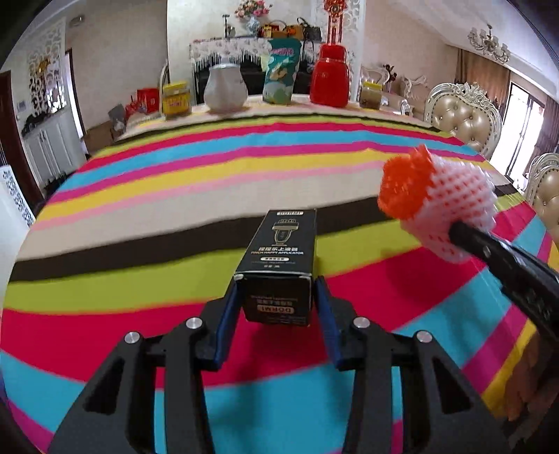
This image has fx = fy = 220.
The spot at [445, 111]: less than 40 cm from camera? (yes/no)
no

Estimate the camera's range to the spot at [251, 74]. Report lengths in centimeters. Reply in plain English.
The depth is 170.2 cm.

Depth estimate for the spot at [160, 361], please. Report lengths in centimeters. Reply in plain English.
I'd say 6.2 cm.

